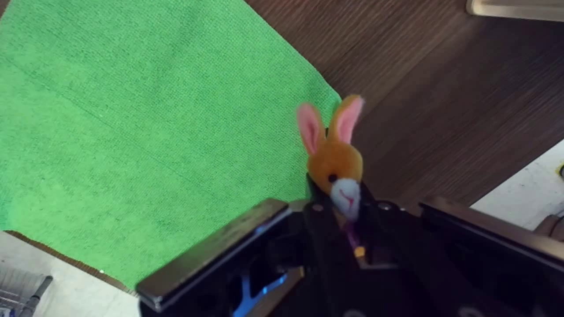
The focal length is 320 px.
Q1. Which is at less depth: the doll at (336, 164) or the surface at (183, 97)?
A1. doll at (336, 164)

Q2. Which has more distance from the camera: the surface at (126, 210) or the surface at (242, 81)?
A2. surface at (126, 210)

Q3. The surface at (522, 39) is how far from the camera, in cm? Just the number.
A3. 26.2

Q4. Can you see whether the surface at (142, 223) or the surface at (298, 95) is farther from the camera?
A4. surface at (142, 223)

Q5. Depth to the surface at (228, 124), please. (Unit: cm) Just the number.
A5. 27.7

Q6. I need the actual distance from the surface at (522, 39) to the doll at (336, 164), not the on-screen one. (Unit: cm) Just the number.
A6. 22.6

